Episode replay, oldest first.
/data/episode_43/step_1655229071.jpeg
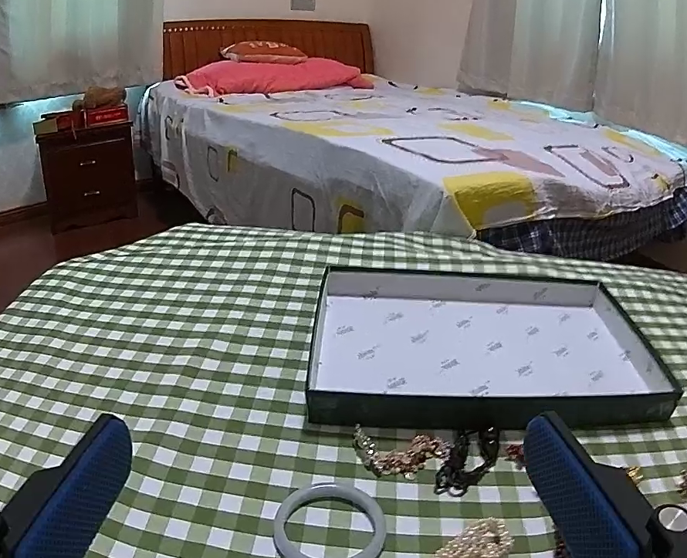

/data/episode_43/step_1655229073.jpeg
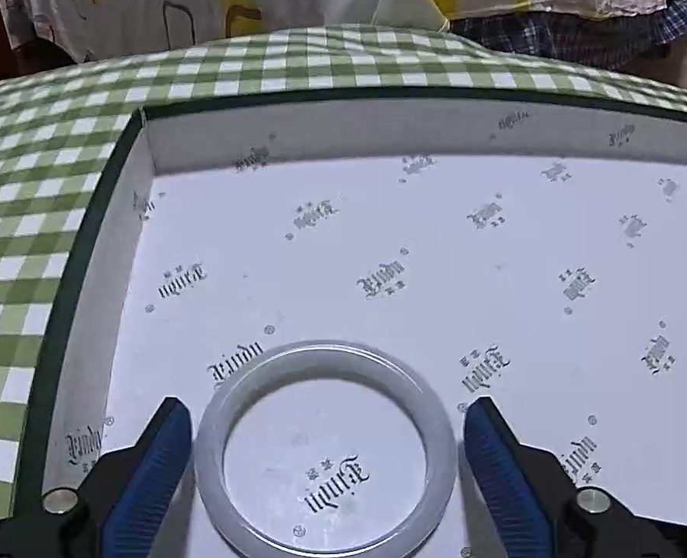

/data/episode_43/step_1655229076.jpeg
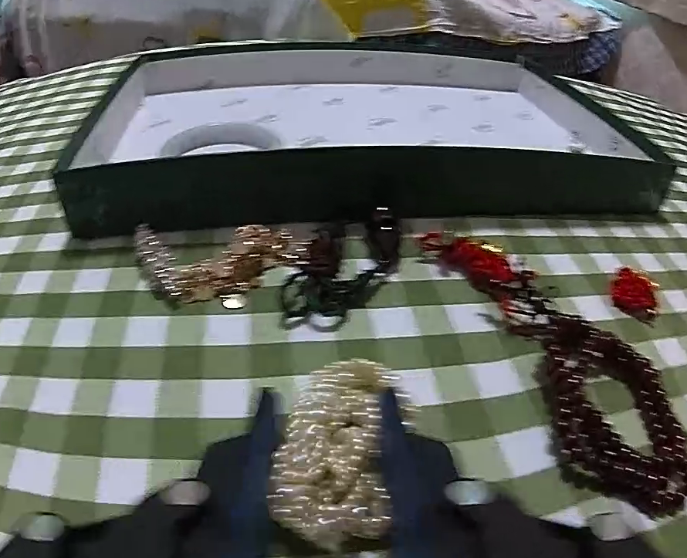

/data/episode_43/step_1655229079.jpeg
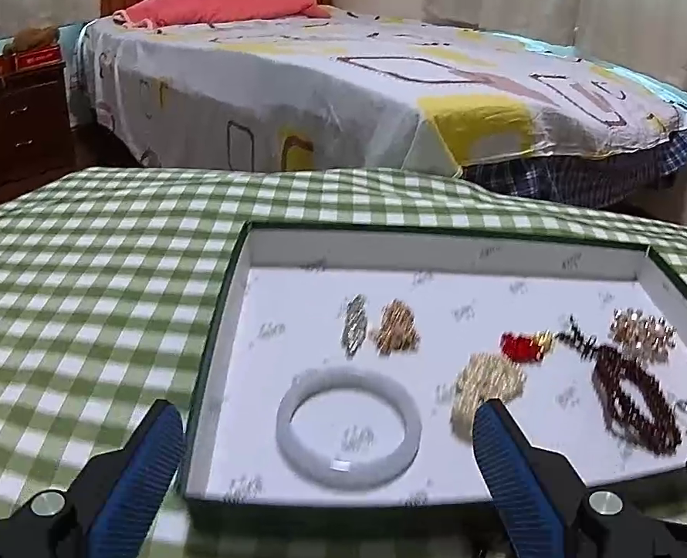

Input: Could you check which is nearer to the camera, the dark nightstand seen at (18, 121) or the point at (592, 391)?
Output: the point at (592, 391)
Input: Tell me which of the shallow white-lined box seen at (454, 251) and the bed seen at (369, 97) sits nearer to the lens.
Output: the shallow white-lined box
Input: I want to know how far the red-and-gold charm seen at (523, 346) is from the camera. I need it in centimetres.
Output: 27.1 cm
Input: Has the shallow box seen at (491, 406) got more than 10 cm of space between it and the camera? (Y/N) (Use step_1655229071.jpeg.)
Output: Y
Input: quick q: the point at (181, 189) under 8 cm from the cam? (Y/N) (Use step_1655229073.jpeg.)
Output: N
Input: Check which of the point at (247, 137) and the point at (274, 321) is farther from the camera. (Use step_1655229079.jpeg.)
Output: the point at (247, 137)
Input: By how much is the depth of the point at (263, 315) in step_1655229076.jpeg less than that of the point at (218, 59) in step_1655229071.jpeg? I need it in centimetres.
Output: 219.2 cm
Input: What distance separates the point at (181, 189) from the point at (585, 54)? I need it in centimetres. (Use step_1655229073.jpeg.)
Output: 78.8 cm
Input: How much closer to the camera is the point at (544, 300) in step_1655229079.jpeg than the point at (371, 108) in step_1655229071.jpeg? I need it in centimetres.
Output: 126.9 cm
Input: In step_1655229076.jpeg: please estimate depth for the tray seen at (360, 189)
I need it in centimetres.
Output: 20.2 cm
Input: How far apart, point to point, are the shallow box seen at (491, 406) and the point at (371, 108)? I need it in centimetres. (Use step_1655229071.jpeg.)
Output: 143.7 cm
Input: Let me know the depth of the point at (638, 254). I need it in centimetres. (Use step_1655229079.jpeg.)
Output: 34.6 cm
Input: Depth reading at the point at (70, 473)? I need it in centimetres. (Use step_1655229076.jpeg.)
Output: 11.0 cm
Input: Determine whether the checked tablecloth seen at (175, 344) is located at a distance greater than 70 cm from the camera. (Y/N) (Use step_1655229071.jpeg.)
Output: N
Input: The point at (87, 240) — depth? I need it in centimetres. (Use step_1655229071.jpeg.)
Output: 188.3 cm
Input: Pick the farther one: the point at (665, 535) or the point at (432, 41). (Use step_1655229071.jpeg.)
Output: the point at (432, 41)
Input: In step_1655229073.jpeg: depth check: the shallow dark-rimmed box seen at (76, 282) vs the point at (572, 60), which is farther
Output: the point at (572, 60)
